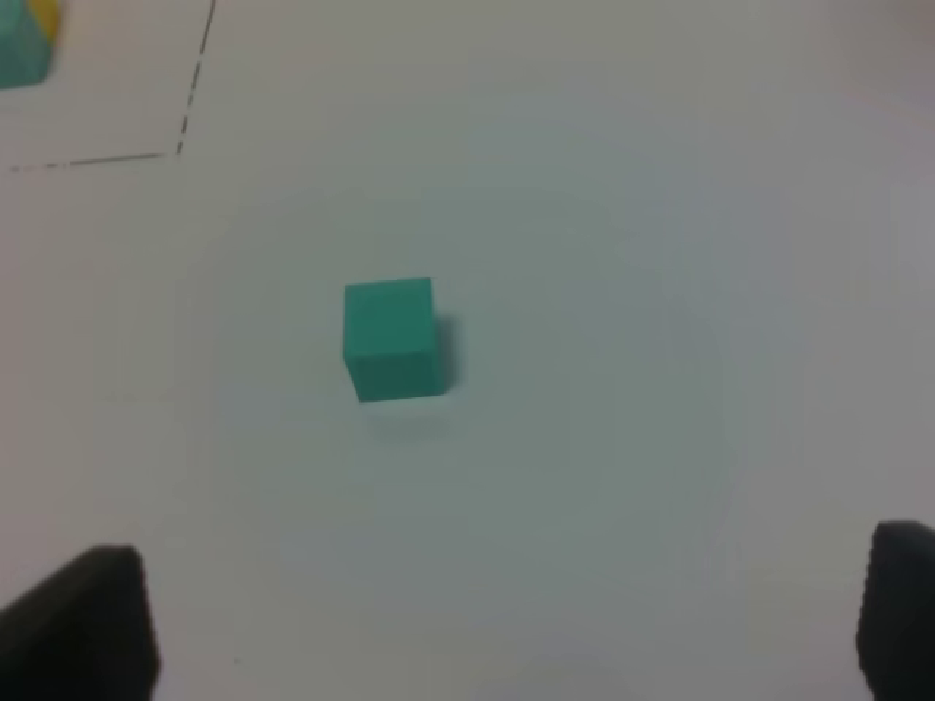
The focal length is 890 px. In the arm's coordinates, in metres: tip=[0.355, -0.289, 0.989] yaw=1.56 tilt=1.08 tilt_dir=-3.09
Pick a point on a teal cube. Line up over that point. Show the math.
Teal cube: pixel (390, 335)
Where the gripper would land: below the image
Gap right in the image ≈ -0.050 m
Gap up in the image ≈ 0.199 m
Image right, in the arm's axes = (cos(yaw), sin(yaw)) = (cos(1.56), sin(1.56)) = (0.011, 1.000)
Image up, in the arm's axes = (-sin(yaw), cos(yaw)) = (-1.000, 0.011)
Move = gap right × image right + gap up × image up = -0.050 × (0.011, 1.000) + 0.199 × (-1.000, 0.011) = (-0.200, -0.048) m
New position = tip + move = (0.355, -0.289) + (-0.200, -0.048) = (0.155, -0.337) m
Distance to move = √((-0.200)² + (-0.048)²) = 0.206 m
Lined up before moving (within 0.02 m)? 0.206 ≥ 0.02, so no
